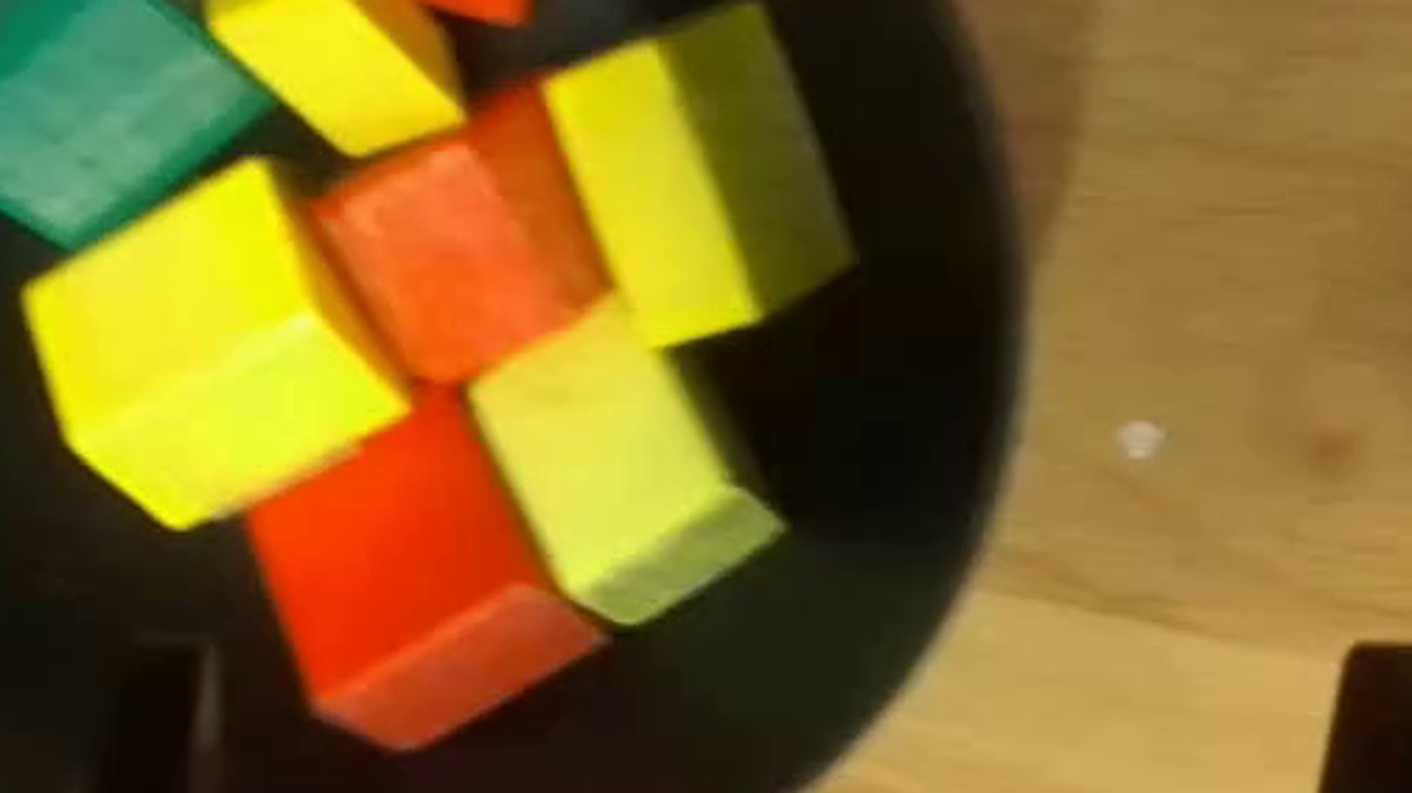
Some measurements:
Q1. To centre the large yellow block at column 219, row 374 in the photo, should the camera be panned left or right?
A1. Left.

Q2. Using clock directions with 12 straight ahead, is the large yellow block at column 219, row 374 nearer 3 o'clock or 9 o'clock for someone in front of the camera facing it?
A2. 3 o'clock.

